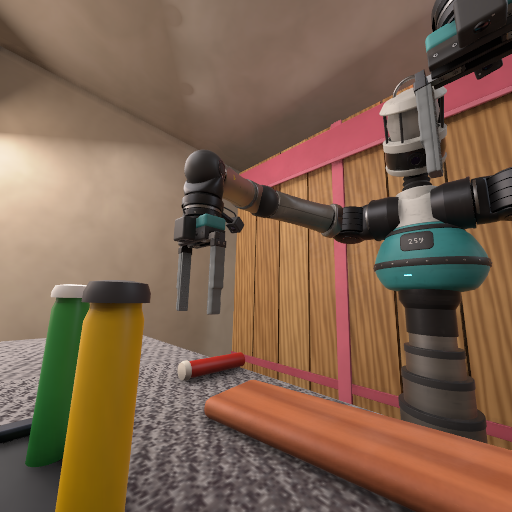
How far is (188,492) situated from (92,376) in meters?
0.111

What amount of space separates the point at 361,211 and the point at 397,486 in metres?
0.668

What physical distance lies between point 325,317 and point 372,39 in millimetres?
1910

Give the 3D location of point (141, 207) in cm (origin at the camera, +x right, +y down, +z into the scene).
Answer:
(-109.8, -46.5, 227.9)

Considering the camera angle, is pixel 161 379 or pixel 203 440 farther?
pixel 161 379

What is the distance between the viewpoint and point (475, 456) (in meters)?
0.150

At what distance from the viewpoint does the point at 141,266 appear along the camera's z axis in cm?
222.4

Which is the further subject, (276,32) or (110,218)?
(110,218)

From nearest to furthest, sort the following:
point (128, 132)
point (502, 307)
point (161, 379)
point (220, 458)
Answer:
point (220, 458) < point (161, 379) < point (502, 307) < point (128, 132)

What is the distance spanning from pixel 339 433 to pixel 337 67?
7.504 feet

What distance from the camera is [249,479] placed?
5.89 inches

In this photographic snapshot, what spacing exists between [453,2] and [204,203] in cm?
34.8

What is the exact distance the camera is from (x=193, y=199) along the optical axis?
37.0 centimetres

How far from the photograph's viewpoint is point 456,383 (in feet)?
1.629

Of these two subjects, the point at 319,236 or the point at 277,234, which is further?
the point at 277,234

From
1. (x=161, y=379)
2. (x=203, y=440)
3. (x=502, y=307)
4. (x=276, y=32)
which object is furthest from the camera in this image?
(x=276, y=32)

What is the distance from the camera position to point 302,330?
72.74 inches

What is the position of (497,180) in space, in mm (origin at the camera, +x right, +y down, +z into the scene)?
(501, -157, 494)

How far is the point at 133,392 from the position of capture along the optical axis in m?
0.094

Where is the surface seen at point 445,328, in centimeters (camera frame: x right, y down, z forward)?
(42.4, 16.2, 53.3)

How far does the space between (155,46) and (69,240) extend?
5.093 ft

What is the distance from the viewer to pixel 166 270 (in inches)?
94.24

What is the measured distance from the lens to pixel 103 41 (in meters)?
1.637
